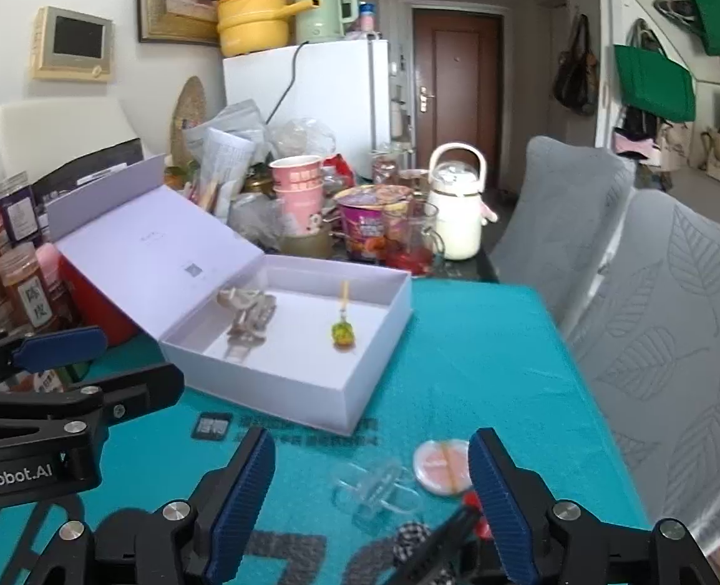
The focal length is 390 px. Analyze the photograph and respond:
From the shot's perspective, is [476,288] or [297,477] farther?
[476,288]

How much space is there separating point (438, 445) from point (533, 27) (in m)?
3.641

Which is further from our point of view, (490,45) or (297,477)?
(490,45)

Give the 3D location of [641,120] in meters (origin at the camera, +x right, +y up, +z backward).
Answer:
(1.355, 0.892, -1.372)

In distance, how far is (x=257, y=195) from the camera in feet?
1.813

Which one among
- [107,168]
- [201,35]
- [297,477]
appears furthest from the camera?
[201,35]

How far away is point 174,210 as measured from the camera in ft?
1.727

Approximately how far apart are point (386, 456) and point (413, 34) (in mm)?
4084

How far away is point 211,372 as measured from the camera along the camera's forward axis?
0.364 m

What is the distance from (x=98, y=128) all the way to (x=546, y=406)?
90.6 cm

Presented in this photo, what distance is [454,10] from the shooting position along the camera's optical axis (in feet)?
9.845

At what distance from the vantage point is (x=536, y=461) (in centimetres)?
28.6

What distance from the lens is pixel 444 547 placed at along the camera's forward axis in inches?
7.96

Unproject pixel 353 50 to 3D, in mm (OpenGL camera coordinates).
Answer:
(-25, 721, -978)

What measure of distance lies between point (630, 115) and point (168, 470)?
7.003 feet

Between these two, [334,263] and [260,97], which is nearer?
[334,263]

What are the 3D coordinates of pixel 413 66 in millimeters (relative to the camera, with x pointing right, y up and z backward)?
(514, 2308, -3396)

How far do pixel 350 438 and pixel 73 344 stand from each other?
0.245m

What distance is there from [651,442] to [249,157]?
0.797m

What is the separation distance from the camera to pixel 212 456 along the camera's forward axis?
31.3 cm

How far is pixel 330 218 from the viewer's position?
777mm

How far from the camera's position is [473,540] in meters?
0.206

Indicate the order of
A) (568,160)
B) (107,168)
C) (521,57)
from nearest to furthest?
(107,168), (568,160), (521,57)
